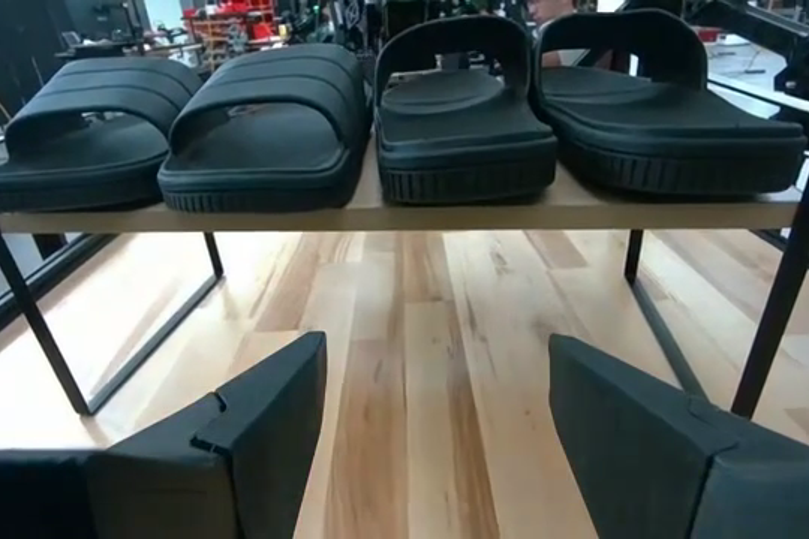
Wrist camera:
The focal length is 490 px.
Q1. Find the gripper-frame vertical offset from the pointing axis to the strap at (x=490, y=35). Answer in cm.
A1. Go 9.1 cm up.

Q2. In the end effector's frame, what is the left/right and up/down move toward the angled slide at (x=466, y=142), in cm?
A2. Shift 1.6 cm right and 3.8 cm up.

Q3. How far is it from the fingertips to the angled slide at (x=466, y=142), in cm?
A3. 11.6 cm, roughly.

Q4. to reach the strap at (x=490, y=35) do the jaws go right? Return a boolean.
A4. True

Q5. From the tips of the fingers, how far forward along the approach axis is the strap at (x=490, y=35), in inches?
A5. About 8.9 in, forward only.

